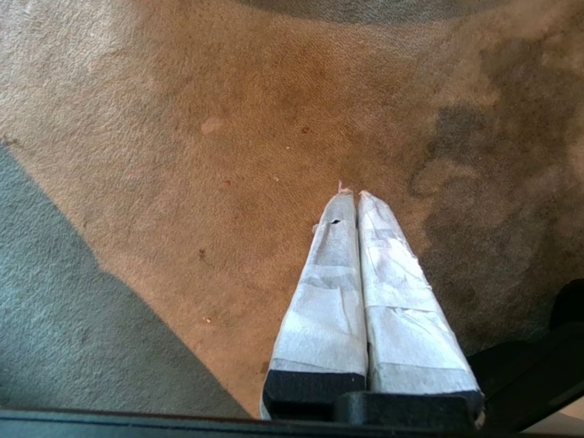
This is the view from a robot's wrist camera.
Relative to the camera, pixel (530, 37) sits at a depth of 18.5 in.
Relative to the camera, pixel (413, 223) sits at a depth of 20.3 in.
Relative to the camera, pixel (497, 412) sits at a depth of 12.8 in.
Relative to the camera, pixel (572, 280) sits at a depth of 19.9 in.
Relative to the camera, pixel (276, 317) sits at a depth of 21.8 in.
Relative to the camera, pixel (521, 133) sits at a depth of 19.2 in.
